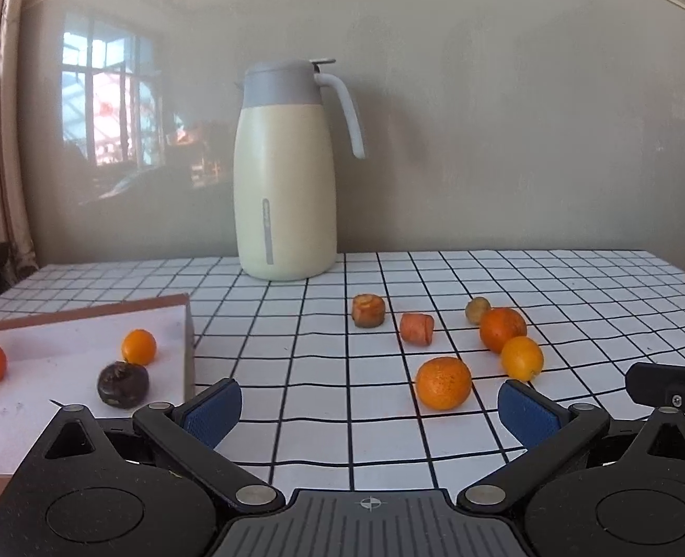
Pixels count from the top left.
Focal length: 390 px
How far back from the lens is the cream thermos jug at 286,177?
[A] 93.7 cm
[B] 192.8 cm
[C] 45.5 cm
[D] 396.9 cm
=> C
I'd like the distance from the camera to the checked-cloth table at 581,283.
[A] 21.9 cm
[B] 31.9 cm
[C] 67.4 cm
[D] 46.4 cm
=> D
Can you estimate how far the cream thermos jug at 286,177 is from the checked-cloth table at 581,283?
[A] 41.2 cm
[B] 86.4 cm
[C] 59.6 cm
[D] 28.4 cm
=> A
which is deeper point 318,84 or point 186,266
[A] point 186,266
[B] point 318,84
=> A
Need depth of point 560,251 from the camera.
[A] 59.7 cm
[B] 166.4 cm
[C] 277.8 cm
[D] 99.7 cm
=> A
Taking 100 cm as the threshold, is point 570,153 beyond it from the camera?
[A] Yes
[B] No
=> B
